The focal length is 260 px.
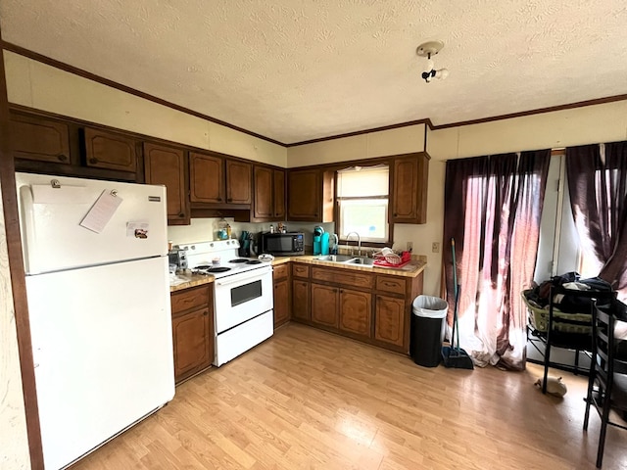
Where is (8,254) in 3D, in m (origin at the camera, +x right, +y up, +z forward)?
(-1.18, -0.07, 1.02)

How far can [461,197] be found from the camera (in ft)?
9.26

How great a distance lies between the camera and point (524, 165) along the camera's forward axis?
2.50m

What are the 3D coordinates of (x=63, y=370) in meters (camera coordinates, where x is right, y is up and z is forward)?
(-1.39, -0.75, 1.45)

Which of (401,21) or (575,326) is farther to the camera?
(575,326)

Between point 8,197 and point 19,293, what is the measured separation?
15.4 inches

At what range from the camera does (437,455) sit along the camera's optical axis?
1.65m

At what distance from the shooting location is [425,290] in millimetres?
3129

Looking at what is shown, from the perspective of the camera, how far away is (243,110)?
8.36 feet

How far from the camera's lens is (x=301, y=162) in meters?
3.74

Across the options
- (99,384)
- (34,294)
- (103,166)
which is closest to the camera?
(34,294)

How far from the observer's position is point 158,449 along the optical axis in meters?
1.68

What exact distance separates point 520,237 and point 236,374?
3.02m

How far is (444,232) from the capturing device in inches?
116

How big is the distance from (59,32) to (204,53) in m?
0.75

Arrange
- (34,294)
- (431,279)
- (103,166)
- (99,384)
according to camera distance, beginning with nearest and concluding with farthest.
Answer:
(34,294)
(99,384)
(103,166)
(431,279)

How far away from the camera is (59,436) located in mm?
1459

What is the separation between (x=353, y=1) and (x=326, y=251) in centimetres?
275

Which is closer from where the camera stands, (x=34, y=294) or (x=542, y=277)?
(x=34, y=294)

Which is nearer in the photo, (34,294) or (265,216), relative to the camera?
(34,294)

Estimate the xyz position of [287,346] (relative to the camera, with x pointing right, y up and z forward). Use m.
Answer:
(-0.29, -1.26, 2.98)

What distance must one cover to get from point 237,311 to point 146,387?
97 cm

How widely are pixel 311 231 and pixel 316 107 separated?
1.88 metres
